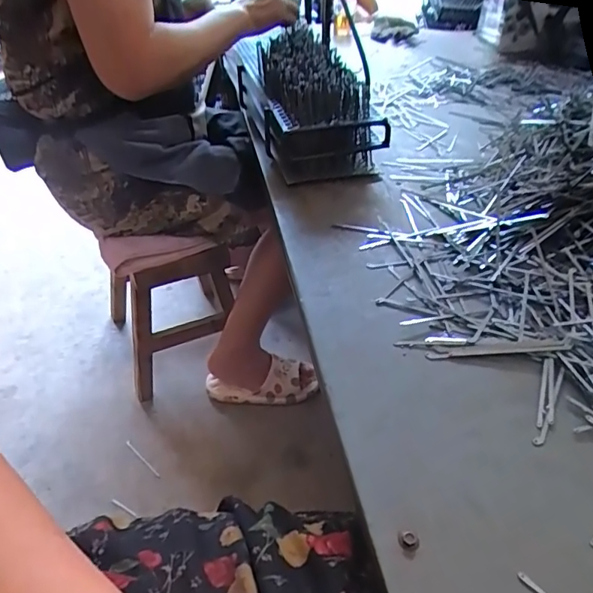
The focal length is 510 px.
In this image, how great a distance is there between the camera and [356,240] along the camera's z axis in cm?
60.5

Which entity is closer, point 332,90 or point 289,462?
point 332,90

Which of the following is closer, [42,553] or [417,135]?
[42,553]

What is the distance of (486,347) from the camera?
1.548 ft

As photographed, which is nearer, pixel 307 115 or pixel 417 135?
pixel 307 115

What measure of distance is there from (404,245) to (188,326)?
550mm

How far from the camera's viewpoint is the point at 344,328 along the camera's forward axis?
19.56 inches

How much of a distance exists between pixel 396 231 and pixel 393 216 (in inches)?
1.40

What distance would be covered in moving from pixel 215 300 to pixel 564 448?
100.8 cm

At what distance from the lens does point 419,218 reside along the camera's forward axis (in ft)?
2.148

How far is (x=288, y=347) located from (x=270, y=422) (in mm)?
218

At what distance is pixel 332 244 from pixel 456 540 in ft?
1.142

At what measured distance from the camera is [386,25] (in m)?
1.368

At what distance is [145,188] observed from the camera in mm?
807

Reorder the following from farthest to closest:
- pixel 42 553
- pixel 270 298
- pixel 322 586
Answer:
1. pixel 270 298
2. pixel 322 586
3. pixel 42 553

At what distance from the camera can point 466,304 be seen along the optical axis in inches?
20.62

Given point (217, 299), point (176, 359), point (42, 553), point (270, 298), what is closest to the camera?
point (42, 553)

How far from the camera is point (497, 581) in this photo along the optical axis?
322 mm

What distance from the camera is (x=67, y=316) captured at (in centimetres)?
121.1

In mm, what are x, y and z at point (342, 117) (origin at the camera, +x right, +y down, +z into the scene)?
(65, -253, 714)

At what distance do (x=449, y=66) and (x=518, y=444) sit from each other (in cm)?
104.0

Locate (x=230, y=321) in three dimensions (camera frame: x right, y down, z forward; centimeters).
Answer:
(-13.6, 5.1, 103.2)

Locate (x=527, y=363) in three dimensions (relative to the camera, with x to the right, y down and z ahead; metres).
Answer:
(0.211, 0.061, 0.461)
